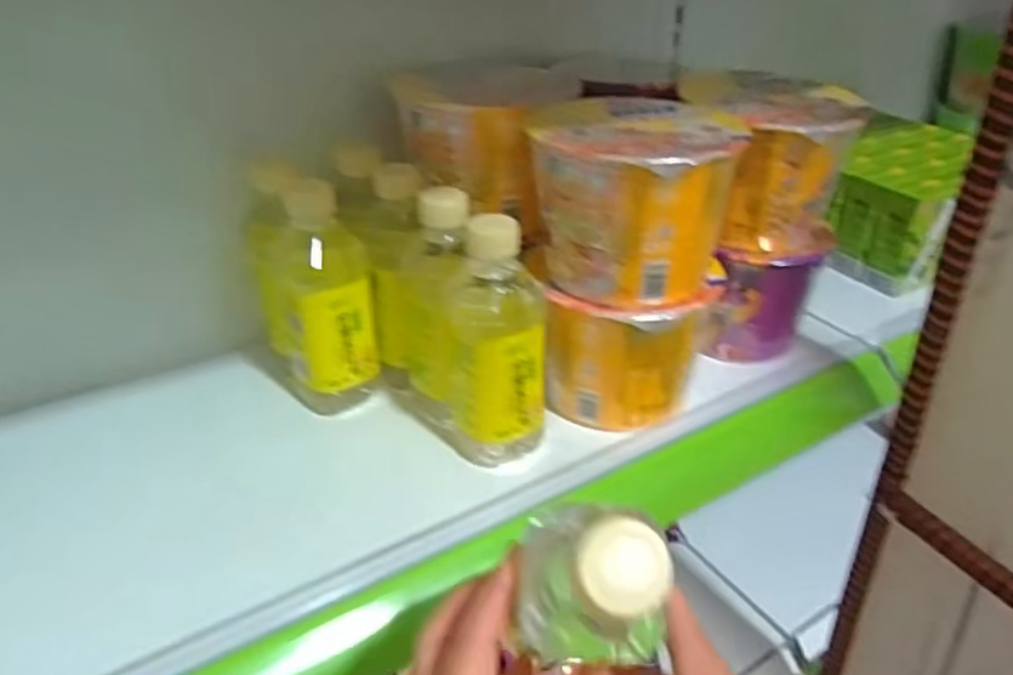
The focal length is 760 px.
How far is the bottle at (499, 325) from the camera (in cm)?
50.8
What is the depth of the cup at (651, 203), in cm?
52.2
